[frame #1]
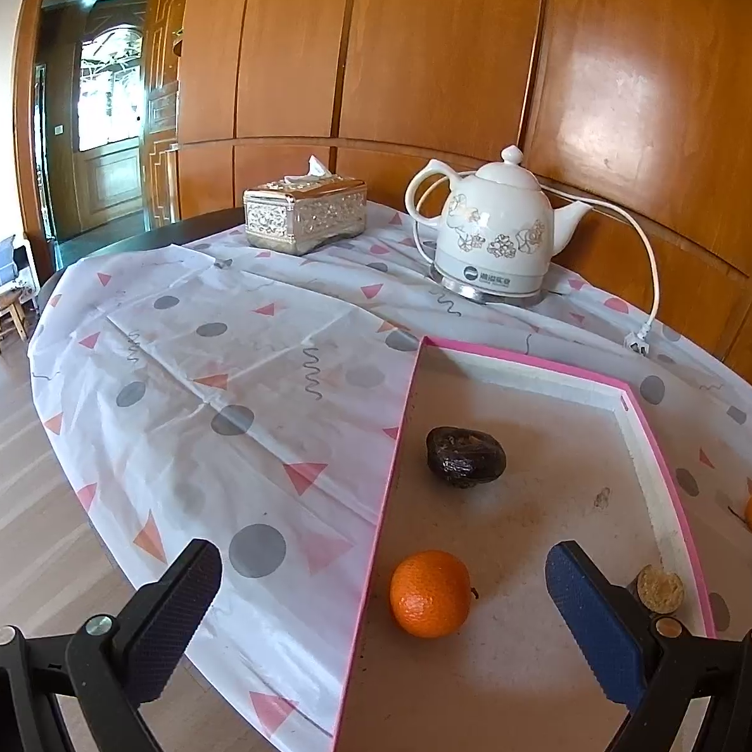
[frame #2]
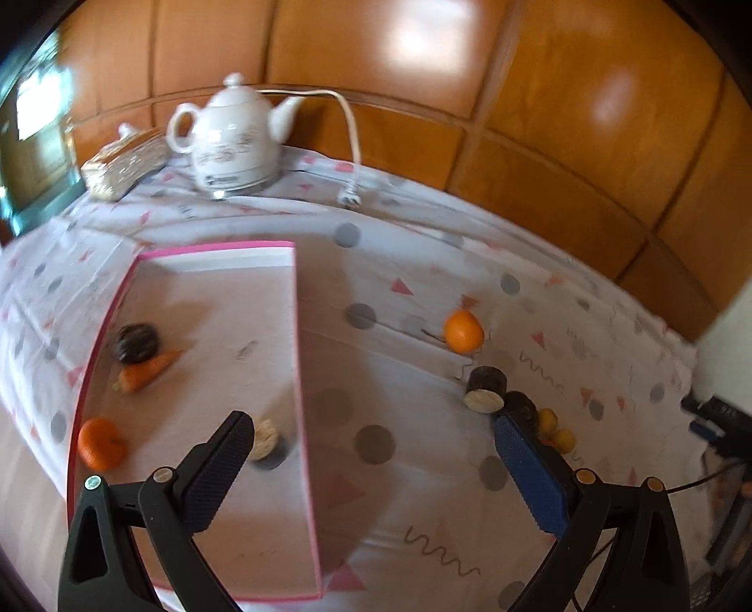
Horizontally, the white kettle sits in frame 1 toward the right.
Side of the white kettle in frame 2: left.
